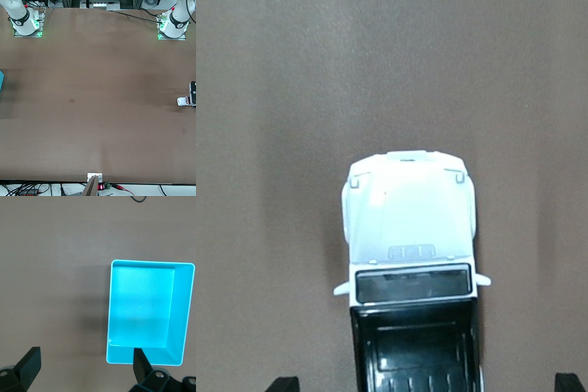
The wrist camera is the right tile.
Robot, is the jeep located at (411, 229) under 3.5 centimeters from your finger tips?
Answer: No.
